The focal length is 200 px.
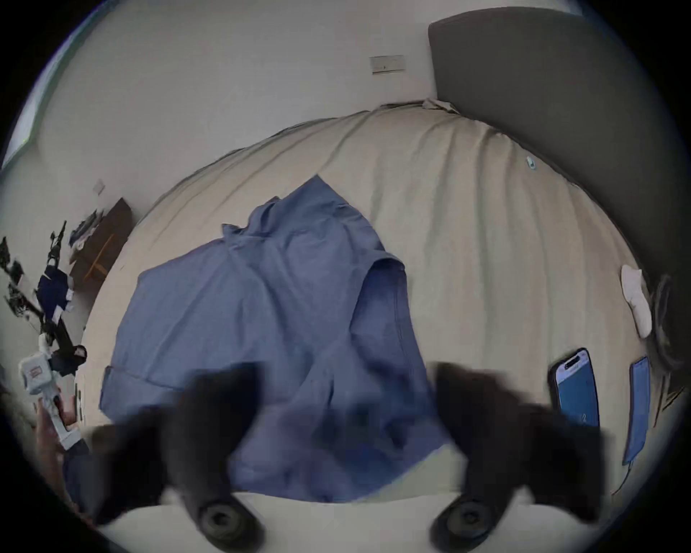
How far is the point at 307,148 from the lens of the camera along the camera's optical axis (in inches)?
23.16

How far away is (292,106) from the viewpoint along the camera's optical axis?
0.797 meters

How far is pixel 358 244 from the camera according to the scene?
0.256m

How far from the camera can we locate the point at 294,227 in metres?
0.311

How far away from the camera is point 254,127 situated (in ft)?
2.799

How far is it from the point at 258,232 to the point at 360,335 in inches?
9.38

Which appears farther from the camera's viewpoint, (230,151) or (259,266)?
(230,151)

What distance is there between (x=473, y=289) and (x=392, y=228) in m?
0.138

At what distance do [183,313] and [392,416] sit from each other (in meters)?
0.354

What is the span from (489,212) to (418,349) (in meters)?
0.243

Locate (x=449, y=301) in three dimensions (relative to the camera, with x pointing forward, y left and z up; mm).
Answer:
(201, -112, -27)

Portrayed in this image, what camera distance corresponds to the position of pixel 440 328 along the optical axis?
0.188m

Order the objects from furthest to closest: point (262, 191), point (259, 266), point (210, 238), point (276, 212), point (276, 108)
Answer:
1. point (276, 108)
2. point (262, 191)
3. point (210, 238)
4. point (276, 212)
5. point (259, 266)

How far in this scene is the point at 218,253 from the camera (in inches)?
13.53

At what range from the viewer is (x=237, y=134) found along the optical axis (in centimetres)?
86.2

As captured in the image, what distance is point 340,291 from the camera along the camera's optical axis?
227mm

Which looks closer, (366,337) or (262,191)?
(366,337)

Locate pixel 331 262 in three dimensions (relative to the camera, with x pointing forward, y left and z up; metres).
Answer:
(0.252, 0.017, 0.018)

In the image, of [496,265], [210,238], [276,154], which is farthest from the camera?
[276,154]

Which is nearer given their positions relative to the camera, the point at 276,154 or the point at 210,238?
the point at 210,238

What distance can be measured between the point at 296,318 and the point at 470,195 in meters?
0.329

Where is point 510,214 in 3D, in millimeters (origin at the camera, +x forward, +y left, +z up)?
(246, -262, 99)

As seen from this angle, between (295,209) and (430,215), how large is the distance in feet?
0.723
